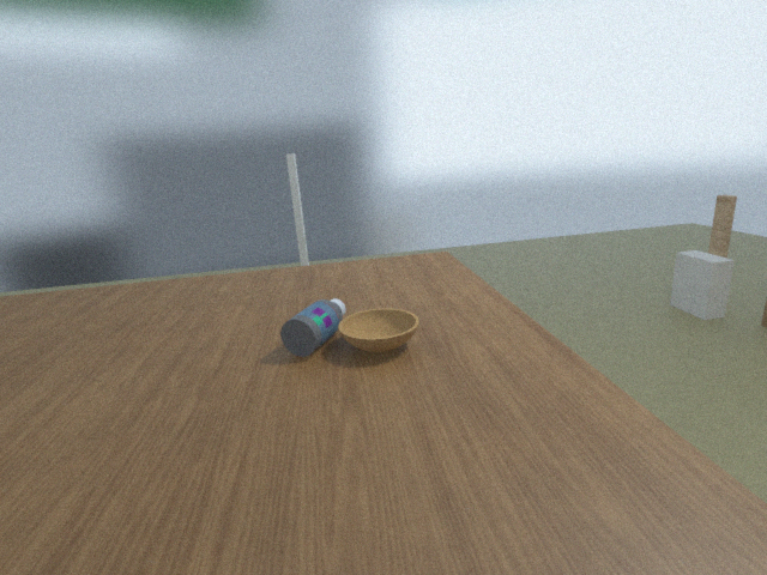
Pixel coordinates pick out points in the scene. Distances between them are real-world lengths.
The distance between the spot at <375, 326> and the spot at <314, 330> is 0.100 m.
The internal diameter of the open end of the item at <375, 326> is 0.098 m.
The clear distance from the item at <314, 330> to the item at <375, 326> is 0.011 m.
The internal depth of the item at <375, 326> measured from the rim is 0.029 m.
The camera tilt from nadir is 73°.
